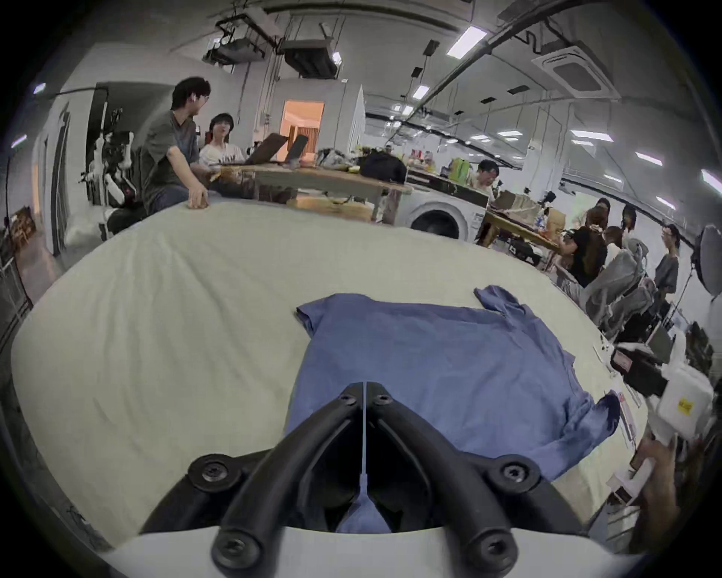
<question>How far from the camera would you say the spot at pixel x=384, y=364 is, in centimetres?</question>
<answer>27.6 centimetres</answer>
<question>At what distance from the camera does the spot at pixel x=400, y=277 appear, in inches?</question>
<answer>20.3 inches</answer>
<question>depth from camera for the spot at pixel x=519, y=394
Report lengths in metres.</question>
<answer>0.265 metres</answer>
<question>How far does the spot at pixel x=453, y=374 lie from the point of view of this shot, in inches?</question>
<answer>11.1 inches</answer>
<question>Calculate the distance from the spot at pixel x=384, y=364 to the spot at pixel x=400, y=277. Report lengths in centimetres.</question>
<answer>28.0 centimetres</answer>
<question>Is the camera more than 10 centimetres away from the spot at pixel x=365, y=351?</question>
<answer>Yes</answer>
